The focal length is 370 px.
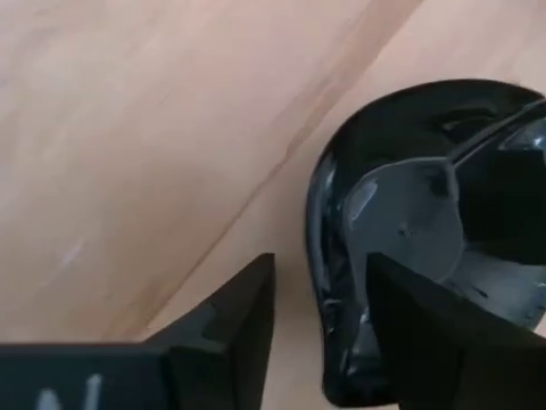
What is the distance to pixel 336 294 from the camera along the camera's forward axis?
9.2 centimetres

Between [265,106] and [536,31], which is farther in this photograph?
[536,31]

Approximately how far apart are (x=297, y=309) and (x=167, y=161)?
0.190 feet

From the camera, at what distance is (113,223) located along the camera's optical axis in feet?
0.321

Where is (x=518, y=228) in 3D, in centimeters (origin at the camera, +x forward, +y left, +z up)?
(10.1, -7.0, -0.7)

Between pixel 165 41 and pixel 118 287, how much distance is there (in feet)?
0.221

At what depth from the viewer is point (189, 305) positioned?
103 millimetres

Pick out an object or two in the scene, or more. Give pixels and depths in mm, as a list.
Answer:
- glossy black leaf-shaped plate (436, 216): 98 mm

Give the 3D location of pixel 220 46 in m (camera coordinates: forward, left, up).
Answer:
(0.106, 0.015, 0.045)

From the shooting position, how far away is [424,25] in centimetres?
12.6

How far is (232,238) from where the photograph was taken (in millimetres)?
107

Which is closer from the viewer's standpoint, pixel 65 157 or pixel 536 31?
pixel 65 157

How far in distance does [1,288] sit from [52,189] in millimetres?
26

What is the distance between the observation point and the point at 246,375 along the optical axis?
0.068 m

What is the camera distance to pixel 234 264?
107 mm

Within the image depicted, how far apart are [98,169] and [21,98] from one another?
2.4cm

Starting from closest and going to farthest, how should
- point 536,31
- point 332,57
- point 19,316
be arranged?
point 19,316 → point 332,57 → point 536,31

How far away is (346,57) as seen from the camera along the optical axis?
117 mm
